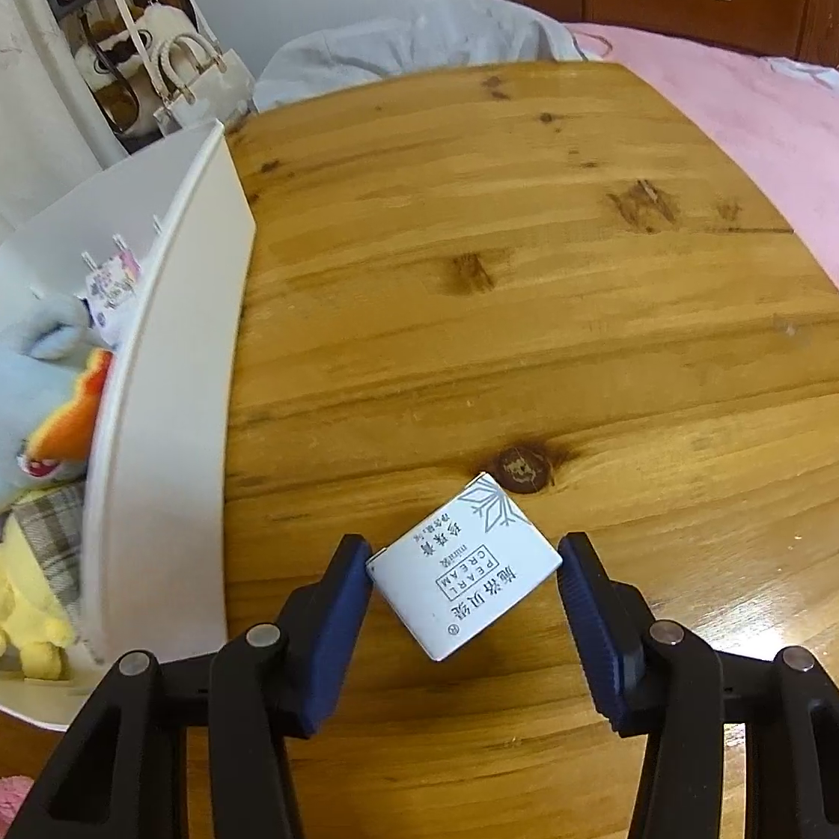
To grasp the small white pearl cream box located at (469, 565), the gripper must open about 0.040 m.
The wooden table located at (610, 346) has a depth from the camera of 0.210 m.
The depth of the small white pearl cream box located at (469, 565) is 0.108 m.
